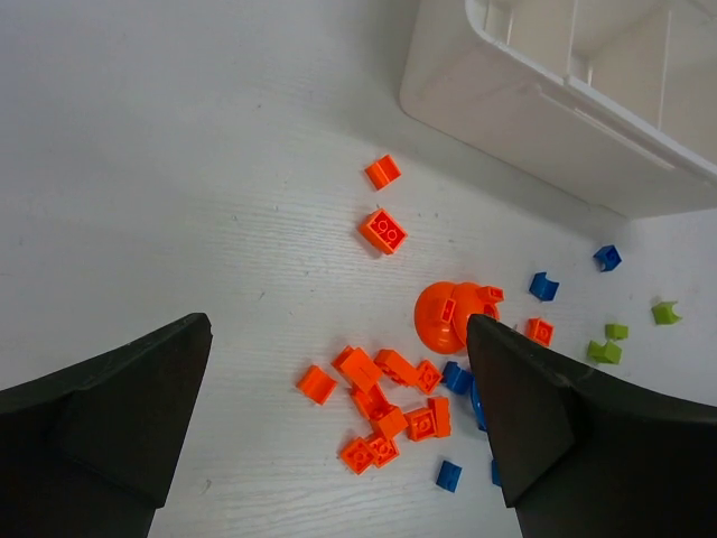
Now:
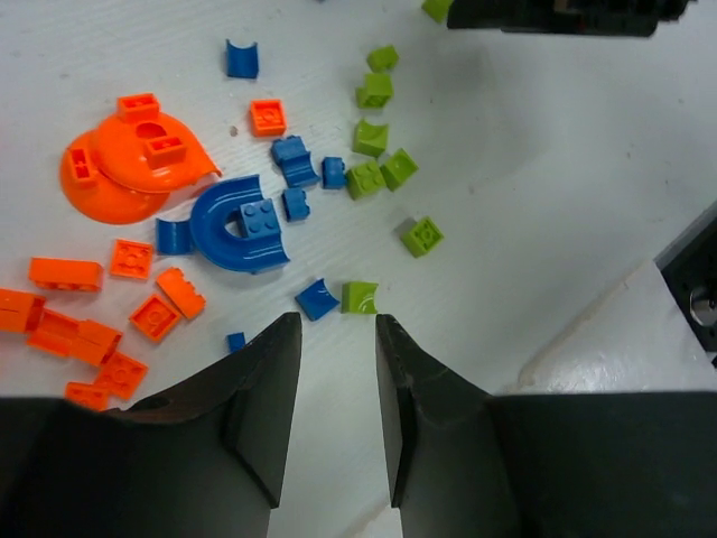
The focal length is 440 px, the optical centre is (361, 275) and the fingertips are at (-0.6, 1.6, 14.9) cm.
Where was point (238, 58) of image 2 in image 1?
[543, 286]
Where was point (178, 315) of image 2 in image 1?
[435, 432]
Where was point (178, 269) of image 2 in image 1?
[449, 401]
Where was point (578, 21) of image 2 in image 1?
out of view
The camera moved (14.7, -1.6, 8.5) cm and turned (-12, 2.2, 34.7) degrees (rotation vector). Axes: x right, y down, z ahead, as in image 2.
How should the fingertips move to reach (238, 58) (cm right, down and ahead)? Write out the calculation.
In image 1: (543, 286)
Lens distortion: small
Corrected for the turn = (543, 286) rotated by (12, -2.2, -34.7) degrees = (477, 94)
Disparity in x = 477 - 238 = 239 px
Pixels from centre = 477 - 361 = 116 px
Depth = (focal length · move right - pixels from centre · move ahead) / disparity = (440 · 14.7 - 116 · 8.5) / 239 = (6468 - 986) / 239 = 5482 / 239 = 22.9 cm
Right of the camera = (x - centre x) · depth / focal length = (238 - 361) · 22.9 / 440 = -6.4 cm
Down from the camera = (y - centre y) · depth / focal length = (58 - 275) · 22.9 / 440 = -11.3 cm
From the fingertips = (right, down, depth) - fingertips = (-6.4, -11.3, 22.9) - (-0.6, 1.6, 14.9) = (-5.8, -12.9, 8.0) cm
Would closing now pinch that exact spot? no
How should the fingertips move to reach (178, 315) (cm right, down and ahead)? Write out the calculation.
In image 1: (435, 432)
Lens distortion: small
Corrected for the turn = (435, 432) rotated by (12, -2.2, -34.7) degrees = (462, 278)
Disparity in x = 462 - 178 = 284 px
Pixels from centre = 462 - 361 = 101 px
Depth = (focal length · move right - pixels from centre · move ahead) / disparity = (440 · 14.7 - 101 · 8.5) / 284 = (6468 - 858.5) / 284 = 5609.5 / 284 = 19.8 cm
Right of the camera = (x - centre x) · depth / focal length = (178 - 361) · 19.8 / 440 = -8.2 cm
Down from the camera = (y - centre y) · depth / focal length = (315 - 275) · 19.8 / 440 = 1.8 cm
From the fingertips = (right, down, depth) - fingertips = (-8.2, 1.8, 19.8) - (-0.6, 1.6, 14.9) = (-7.6, 0.2, 4.9) cm
Would closing now pinch that exact spot? no
